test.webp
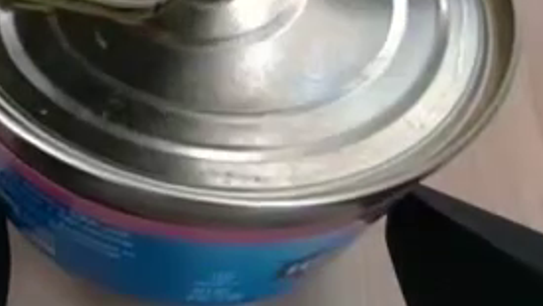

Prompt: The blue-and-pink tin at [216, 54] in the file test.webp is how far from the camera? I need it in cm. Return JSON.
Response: {"estimate_cm": 9.0}

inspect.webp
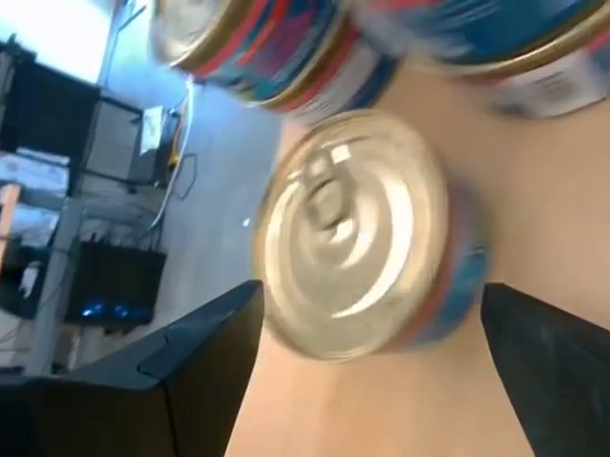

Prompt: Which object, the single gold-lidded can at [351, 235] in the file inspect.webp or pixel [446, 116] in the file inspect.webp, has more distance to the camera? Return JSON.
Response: {"estimate": "pixel [446, 116] in the file inspect.webp"}

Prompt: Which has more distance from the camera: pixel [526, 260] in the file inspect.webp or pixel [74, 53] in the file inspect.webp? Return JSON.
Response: {"estimate": "pixel [74, 53] in the file inspect.webp"}

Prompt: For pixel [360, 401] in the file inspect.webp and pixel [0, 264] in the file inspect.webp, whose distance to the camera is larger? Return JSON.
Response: {"estimate": "pixel [0, 264] in the file inspect.webp"}

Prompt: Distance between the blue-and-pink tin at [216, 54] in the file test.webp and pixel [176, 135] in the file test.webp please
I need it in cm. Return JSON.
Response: {"estimate_cm": 1.4}

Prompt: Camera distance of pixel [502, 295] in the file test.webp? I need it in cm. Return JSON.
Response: {"estimate_cm": 8.4}

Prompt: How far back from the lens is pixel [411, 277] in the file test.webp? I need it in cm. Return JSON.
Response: {"estimate_cm": 10.5}

